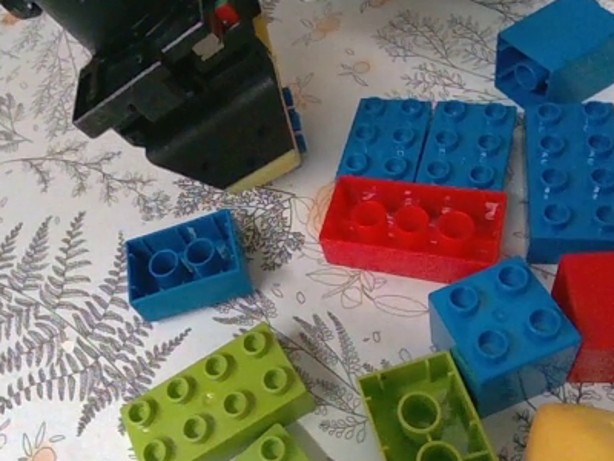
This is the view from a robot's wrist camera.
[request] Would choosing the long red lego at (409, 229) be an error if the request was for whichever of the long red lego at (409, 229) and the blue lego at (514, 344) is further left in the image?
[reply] no
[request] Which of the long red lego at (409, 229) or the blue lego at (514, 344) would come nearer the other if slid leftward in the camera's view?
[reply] the blue lego
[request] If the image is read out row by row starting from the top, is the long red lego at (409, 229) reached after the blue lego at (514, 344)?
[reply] no
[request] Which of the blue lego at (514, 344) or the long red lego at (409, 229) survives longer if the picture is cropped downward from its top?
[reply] the blue lego
